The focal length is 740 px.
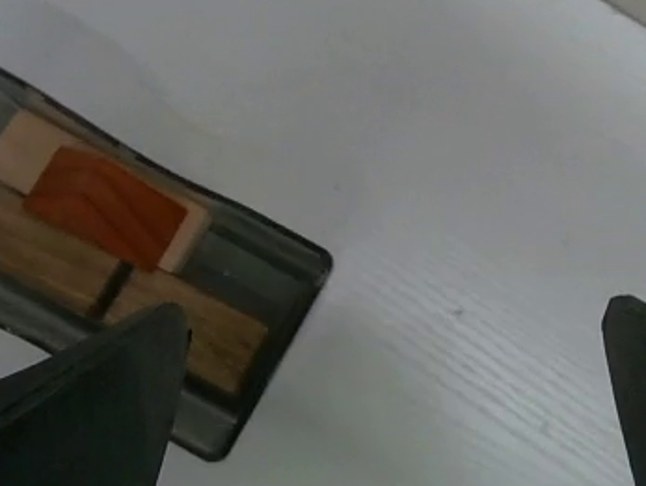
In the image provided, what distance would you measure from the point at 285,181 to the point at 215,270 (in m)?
0.050

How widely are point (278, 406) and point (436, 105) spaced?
0.152 meters

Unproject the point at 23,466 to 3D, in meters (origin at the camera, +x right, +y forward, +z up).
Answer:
(-0.036, 0.095, -0.027)

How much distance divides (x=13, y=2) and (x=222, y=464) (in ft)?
0.742

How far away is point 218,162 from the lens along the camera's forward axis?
0.336 metres

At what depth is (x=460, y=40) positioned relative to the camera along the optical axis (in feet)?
1.121

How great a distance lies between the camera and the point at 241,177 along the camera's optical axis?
0.335 m

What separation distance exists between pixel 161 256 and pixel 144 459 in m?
0.193

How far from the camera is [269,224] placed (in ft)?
1.087

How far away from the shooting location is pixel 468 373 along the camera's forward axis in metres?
0.320

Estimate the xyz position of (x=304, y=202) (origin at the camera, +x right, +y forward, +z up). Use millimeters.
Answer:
(-8, 333, 18)

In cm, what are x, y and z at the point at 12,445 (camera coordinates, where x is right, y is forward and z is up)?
(-3.6, 9.2, -2.4)

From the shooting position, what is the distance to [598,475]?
12.28 inches

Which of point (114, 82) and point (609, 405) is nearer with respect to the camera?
point (609, 405)

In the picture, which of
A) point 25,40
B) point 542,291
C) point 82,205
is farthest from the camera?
point 25,40

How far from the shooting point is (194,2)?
0.347m

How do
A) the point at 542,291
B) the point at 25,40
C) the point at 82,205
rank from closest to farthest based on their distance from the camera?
the point at 82,205 < the point at 542,291 < the point at 25,40

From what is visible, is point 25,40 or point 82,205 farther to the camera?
point 25,40

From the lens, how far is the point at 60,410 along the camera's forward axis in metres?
0.104

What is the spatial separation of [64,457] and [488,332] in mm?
243

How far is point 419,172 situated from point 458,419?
0.111 m

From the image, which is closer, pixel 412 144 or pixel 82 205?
pixel 82 205

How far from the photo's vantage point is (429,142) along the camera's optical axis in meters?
0.335
